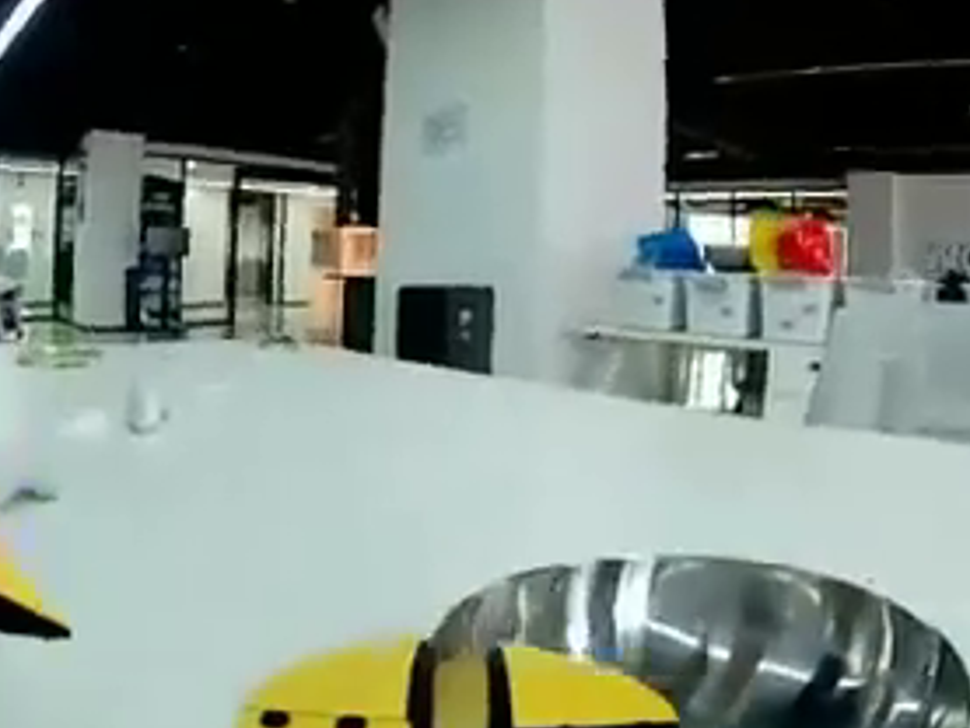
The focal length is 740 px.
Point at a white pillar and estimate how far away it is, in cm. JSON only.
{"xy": [523, 117], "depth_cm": 312.9}
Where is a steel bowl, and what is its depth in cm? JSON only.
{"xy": [821, 701], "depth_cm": 23.4}
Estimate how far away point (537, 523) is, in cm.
64.6
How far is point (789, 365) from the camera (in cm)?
228.5
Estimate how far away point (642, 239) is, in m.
2.955
